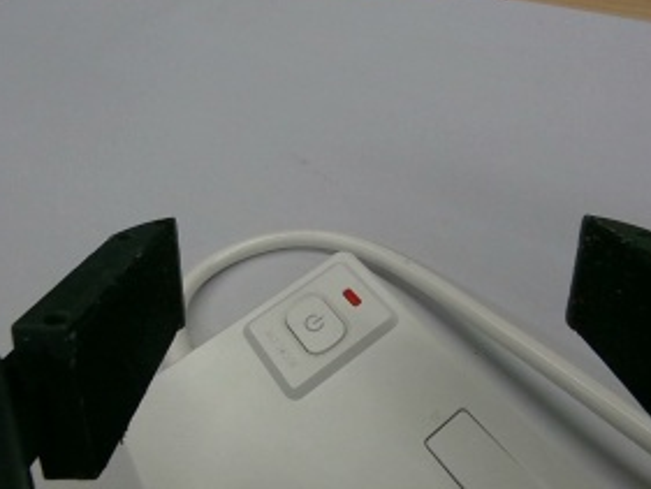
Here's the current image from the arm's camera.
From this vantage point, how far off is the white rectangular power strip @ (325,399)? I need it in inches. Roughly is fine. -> 5 in or so.
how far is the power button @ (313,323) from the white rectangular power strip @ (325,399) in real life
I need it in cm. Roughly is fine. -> 2 cm
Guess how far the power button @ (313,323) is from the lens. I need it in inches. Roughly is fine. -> 6 in from the camera.
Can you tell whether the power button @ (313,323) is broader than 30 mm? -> No.
